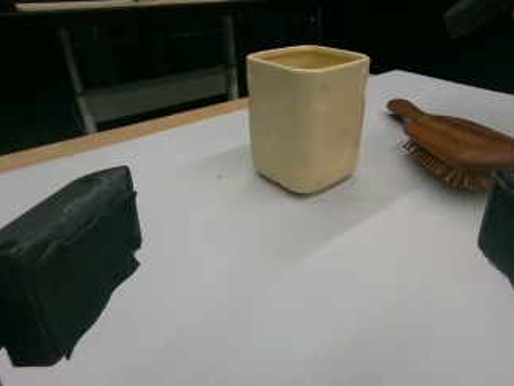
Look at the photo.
For my lab report, what is the width of the cup?
Answer: Around 0.097 m, I'd say.
Which object lies further away from the lens, the cup or the brush at x=460, y=148?
Answer: The brush is further away.
What's the distance between the cup at x=305, y=78 and the brush at x=460, y=148?
Answer: Roughly 0.144 m.
